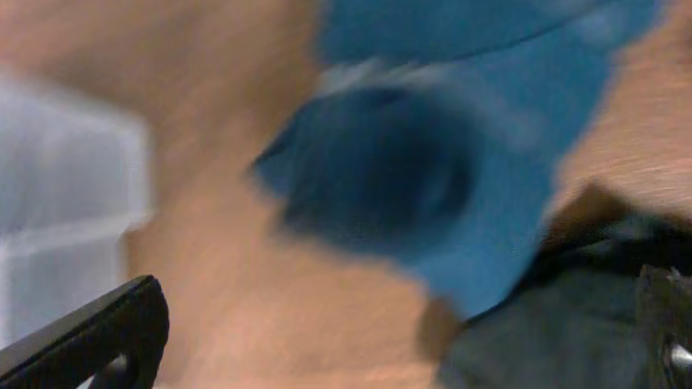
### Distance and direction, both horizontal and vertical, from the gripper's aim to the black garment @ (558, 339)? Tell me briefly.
The move is 3.0 inches to the right and 3.6 inches down.

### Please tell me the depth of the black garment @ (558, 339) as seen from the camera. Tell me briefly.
Somewhere near 7.7 inches.

